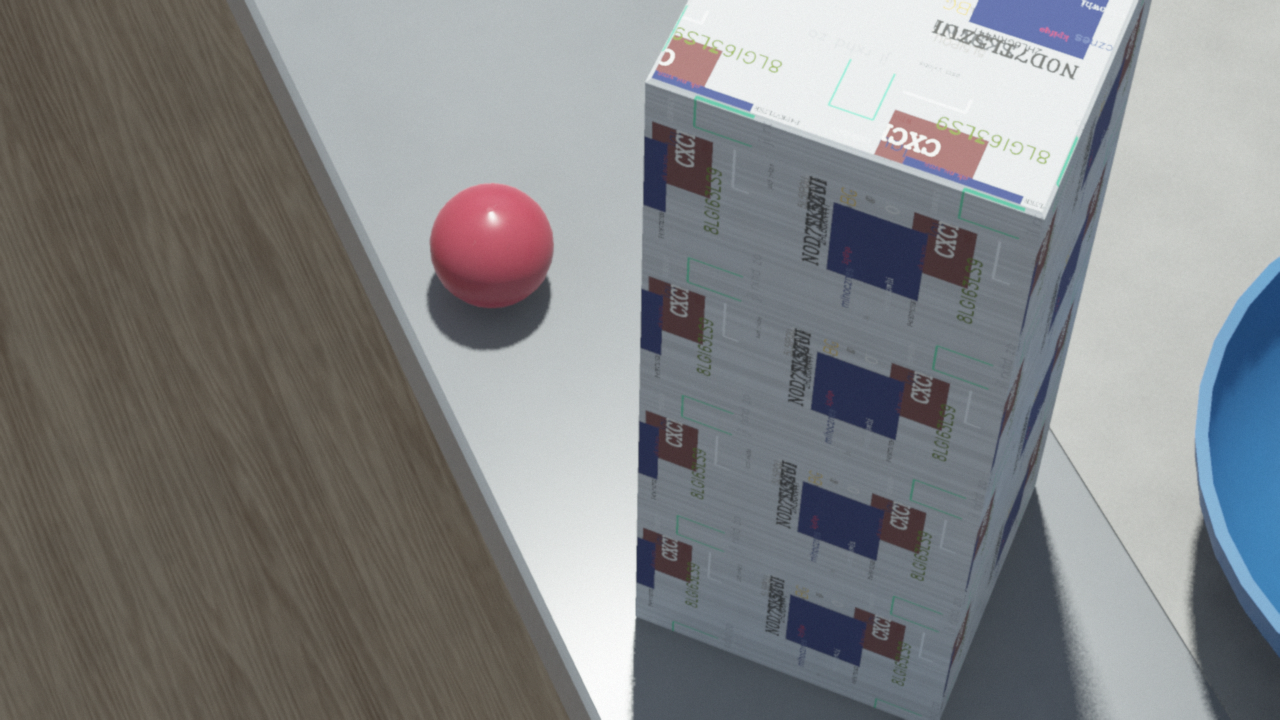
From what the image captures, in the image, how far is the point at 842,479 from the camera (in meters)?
0.638

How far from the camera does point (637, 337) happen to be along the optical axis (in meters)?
0.772

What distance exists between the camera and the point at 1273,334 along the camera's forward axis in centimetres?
73.8

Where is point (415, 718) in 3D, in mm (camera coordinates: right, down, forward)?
(-122, 195, 1678)

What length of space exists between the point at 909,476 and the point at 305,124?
0.808 ft

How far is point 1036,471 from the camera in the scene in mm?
737

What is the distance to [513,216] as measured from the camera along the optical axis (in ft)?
2.477

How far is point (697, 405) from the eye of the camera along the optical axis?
638 mm

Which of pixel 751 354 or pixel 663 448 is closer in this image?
pixel 751 354

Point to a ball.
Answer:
[491,245]

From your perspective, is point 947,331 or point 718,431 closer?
point 947,331

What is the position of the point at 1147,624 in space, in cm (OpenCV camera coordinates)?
(12.1, 6.3, 73.1)

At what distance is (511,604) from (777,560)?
1046 mm

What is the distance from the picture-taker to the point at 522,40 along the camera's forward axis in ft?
2.696

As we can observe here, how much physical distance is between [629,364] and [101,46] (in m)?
1.216

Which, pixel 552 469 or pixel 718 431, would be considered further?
pixel 552 469

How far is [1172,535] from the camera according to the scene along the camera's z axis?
2.436 feet

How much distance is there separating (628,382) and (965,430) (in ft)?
0.573
